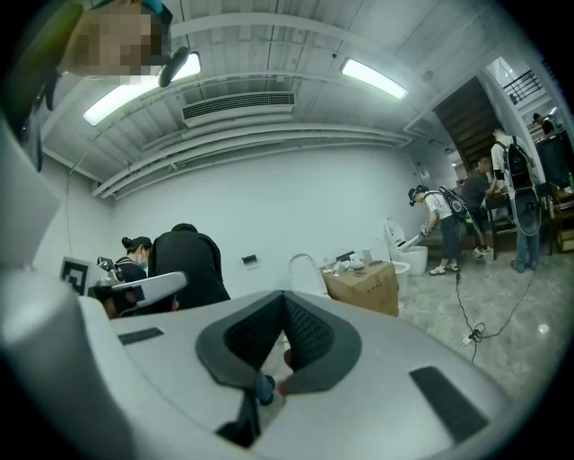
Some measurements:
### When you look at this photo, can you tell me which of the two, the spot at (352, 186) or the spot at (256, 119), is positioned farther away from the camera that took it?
The spot at (352, 186)

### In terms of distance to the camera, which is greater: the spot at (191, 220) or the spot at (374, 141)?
The spot at (374, 141)

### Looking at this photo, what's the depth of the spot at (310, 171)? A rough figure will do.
7 ft

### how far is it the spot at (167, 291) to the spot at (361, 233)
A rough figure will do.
8 ft

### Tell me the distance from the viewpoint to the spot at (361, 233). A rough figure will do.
7 ft

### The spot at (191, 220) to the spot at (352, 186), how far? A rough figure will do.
8 ft

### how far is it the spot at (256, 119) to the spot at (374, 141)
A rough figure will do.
8 ft

